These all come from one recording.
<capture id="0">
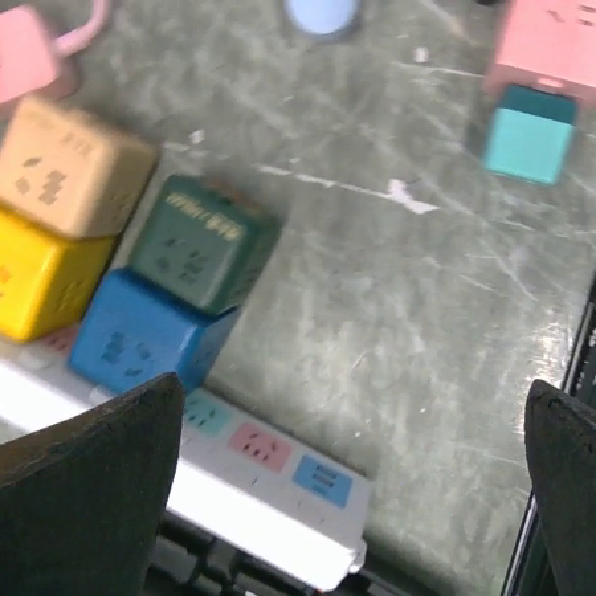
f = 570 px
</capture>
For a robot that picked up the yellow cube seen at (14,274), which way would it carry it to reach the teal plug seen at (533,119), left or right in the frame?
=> right
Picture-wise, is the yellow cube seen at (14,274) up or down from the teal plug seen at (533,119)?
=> down
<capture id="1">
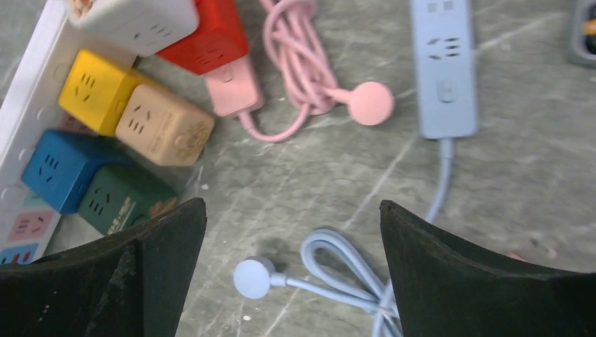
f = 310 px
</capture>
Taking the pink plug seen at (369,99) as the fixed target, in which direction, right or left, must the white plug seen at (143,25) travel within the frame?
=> right
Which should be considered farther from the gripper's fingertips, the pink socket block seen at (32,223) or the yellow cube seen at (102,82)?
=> pink socket block
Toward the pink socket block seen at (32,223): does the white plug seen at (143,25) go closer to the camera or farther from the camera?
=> farther
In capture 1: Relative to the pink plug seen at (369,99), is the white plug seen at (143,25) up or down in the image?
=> up
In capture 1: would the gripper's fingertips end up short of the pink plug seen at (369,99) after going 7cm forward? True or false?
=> true
